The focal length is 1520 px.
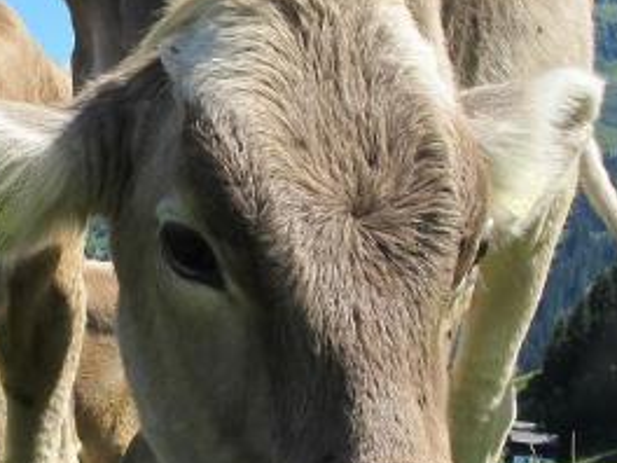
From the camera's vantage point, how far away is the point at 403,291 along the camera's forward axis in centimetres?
398

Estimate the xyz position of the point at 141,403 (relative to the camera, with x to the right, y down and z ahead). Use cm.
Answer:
(-51, 53, 466)

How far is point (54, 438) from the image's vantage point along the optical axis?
29.3 ft

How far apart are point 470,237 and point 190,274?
789 mm

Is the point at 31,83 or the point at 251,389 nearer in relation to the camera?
the point at 251,389

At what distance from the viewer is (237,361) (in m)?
4.11

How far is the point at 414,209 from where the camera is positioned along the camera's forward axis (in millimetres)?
4113

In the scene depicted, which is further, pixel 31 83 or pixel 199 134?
pixel 31 83

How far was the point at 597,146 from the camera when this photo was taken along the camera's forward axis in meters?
8.10

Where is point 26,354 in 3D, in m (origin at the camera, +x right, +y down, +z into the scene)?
(-1.64, 0.72, 8.77)

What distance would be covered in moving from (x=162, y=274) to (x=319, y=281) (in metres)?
0.71

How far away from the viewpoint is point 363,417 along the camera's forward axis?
3739 mm

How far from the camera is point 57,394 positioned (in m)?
8.94

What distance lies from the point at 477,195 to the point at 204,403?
38.2 inches

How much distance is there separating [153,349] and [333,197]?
33.1 inches

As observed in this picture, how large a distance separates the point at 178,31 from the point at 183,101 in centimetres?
40

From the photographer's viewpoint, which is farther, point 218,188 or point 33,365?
point 33,365

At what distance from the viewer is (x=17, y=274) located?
831cm

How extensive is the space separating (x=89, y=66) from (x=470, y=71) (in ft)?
5.57

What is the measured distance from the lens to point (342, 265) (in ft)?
12.9

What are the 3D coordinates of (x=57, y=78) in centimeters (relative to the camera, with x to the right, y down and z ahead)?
(-160, -98, 968)
